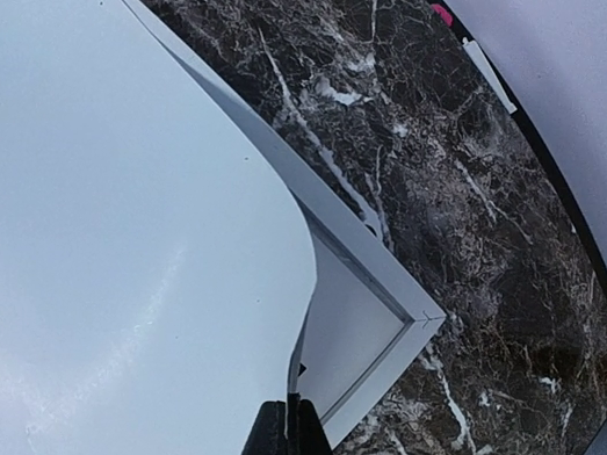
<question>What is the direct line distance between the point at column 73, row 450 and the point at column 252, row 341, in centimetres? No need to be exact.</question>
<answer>10 cm</answer>
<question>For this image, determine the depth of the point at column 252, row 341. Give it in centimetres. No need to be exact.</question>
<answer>16 cm</answer>
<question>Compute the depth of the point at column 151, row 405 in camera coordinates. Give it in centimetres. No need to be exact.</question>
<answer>15 cm</answer>
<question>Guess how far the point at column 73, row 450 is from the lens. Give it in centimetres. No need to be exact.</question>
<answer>15 cm</answer>
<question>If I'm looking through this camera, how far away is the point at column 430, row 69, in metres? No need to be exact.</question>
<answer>0.23 m</answer>
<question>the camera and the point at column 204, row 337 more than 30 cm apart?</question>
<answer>nope</answer>
